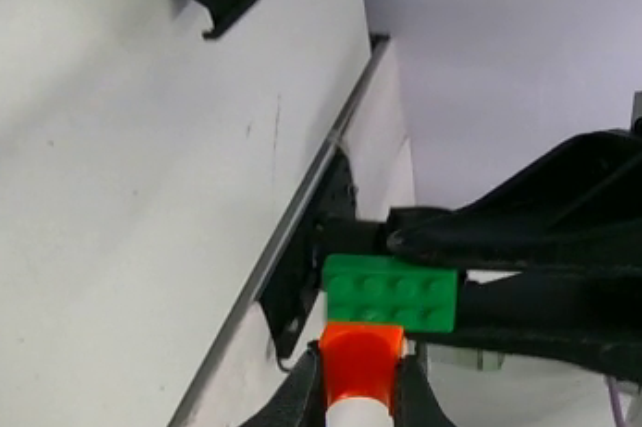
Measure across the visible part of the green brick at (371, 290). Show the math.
Actual span ≈ 3.3 cm
Endpoints: (322, 283), (456, 302)
Span in the image = √((456 - 322)² + (302 - 283)²) = 135 px
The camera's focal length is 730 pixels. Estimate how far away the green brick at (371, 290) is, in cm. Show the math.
Distance = focal length × actual span / span in the image = 730 × 3.3 / 135 = 17.8 cm
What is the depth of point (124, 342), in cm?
40.0
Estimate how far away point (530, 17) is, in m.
0.737
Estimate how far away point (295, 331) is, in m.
0.609
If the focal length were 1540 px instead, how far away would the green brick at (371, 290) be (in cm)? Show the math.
Distance = focal length × actual span / span in the image = 1540 × 3.3 / 135 = 37.6 cm
